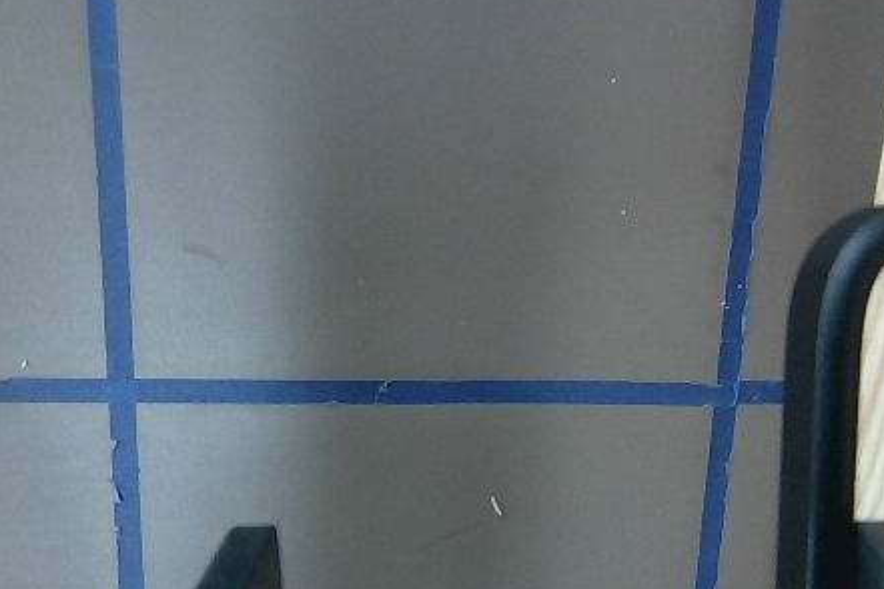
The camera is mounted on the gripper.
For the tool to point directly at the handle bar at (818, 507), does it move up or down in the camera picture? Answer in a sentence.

Camera frame says up.

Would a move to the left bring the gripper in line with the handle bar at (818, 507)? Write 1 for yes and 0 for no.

0

